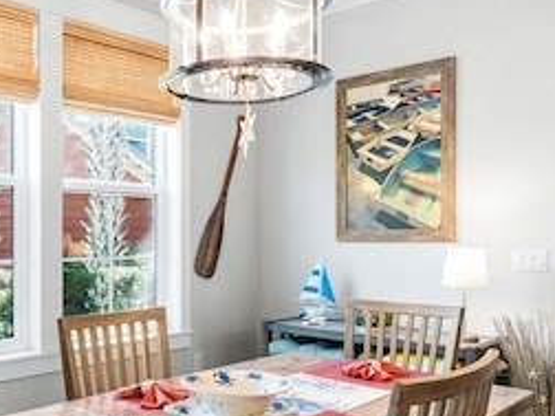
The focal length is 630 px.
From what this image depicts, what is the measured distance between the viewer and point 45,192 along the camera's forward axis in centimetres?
299

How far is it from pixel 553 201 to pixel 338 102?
4.35 ft

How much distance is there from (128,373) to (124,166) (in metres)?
1.66

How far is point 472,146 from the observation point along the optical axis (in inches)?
140

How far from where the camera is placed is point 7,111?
2969 millimetres

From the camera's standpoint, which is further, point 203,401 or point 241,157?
point 241,157

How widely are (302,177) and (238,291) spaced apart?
2.83ft

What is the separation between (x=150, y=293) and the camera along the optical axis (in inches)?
146

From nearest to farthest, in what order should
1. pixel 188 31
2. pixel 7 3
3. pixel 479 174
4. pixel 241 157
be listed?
pixel 188 31 < pixel 7 3 < pixel 479 174 < pixel 241 157

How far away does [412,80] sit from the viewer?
3.75m

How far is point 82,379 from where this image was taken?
2.04m

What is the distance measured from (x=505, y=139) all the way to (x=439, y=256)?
68 centimetres

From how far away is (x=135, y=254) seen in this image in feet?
11.9

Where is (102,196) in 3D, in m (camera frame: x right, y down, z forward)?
(-1.01, -0.06, 3.46)

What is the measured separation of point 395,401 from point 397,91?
2873mm

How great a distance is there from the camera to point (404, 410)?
1156 millimetres

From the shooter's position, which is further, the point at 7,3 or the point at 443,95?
the point at 443,95

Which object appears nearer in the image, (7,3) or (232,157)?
(7,3)

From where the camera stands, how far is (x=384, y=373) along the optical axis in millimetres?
2267

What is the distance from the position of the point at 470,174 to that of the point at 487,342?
2.89 feet

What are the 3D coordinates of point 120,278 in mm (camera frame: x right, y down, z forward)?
(-921, 410, 3520)

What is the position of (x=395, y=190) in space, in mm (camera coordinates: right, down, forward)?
(633, -93, 3782)

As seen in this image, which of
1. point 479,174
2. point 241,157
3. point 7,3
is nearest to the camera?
point 7,3
